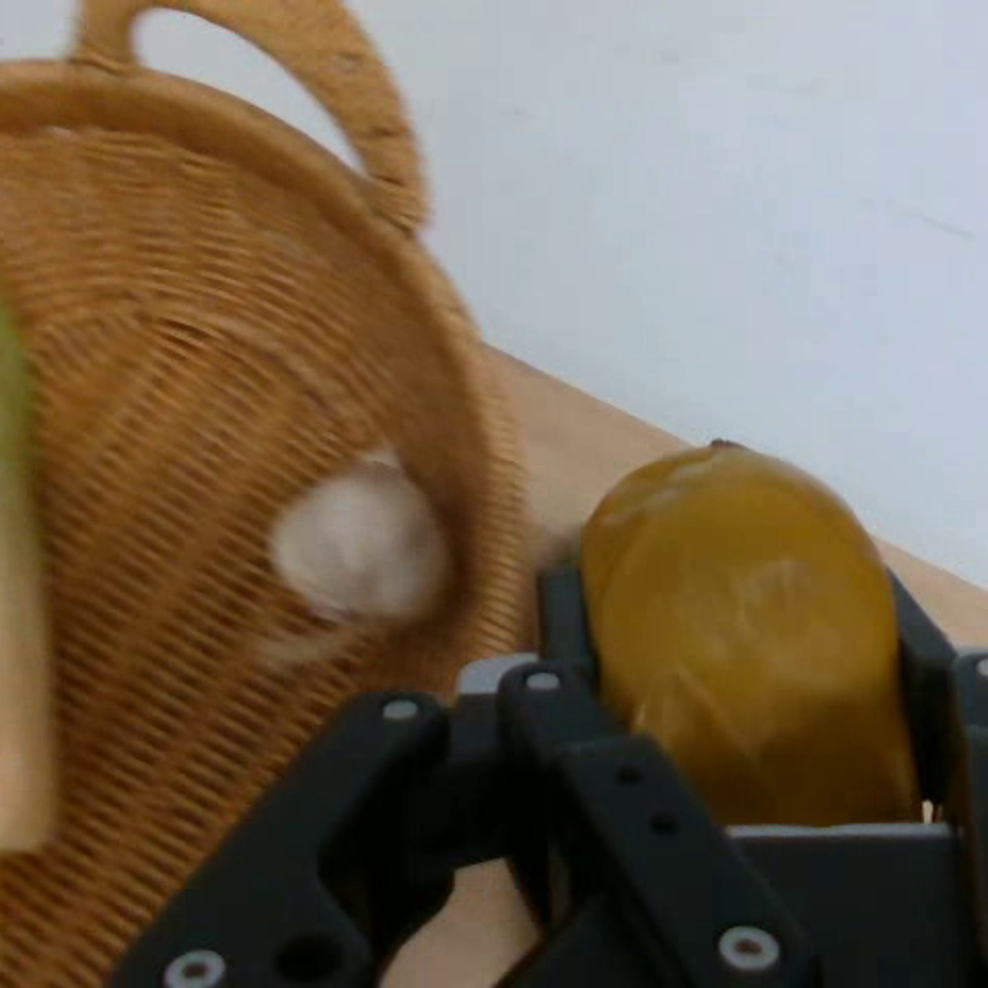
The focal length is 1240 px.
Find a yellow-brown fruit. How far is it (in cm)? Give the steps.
Position in the image: (752, 628)
Edge pixels: (596, 662), (896, 620)
Size in pixels = √((896 - 596)² + (662 - 620)²) = 303 px
Actual size ≈ 4.0 cm
Depth = focal length × actual size / size in pixels = 1240 × 4.0 / 303 = 16.4 cm
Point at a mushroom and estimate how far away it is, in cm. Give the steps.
Position in the image: (359, 546)
Edge pixels: (314, 489), (415, 614)
Size in pixels = √((415 - 314)² + (614 - 489)²) = 161 px
Actual size ≈ 4.2 cm
Depth = focal length × actual size / size in pixels = 1240 × 4.2 / 161 = 32.3 cm
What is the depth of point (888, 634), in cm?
16.2
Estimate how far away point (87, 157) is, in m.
0.37
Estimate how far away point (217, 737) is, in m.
0.35
